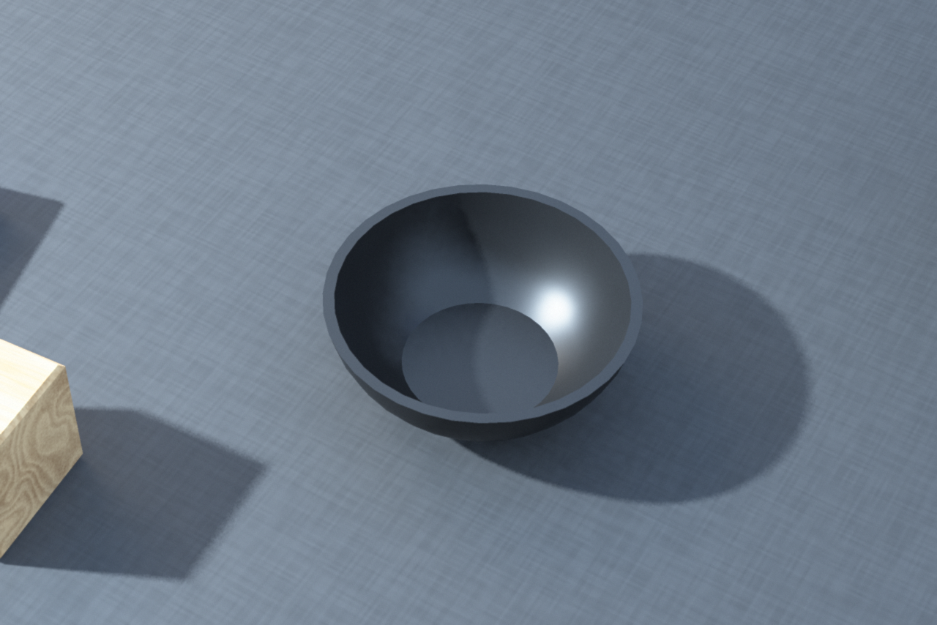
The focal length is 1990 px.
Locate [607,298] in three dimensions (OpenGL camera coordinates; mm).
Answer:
(37, 4, -532)

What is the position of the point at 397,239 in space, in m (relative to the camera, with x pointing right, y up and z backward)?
(-0.019, 0.020, -0.542)

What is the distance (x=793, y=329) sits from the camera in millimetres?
552

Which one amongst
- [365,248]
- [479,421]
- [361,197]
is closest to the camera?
[479,421]

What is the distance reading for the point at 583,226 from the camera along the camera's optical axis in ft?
1.76

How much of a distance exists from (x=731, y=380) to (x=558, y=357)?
4.7 centimetres

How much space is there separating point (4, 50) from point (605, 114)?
0.19m

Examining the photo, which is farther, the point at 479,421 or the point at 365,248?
the point at 365,248

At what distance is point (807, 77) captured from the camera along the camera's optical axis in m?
0.62

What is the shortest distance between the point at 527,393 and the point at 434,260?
0.156 feet

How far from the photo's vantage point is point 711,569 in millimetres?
499

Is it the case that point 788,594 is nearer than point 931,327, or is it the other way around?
point 788,594

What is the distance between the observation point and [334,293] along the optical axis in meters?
0.52

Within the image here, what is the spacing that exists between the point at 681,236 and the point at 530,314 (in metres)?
0.06

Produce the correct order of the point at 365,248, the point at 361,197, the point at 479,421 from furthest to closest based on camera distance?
1. the point at 361,197
2. the point at 365,248
3. the point at 479,421

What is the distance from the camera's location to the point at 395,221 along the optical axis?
1.768 ft

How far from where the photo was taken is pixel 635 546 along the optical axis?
0.50 m

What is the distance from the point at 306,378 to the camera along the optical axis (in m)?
0.54

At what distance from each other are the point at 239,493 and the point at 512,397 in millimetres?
76

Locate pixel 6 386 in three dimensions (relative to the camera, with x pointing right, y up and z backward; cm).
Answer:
(-11.2, -1.8, -48.4)

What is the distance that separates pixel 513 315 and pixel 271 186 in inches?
3.45

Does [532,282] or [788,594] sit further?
[532,282]

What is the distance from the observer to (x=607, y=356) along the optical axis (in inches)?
20.54
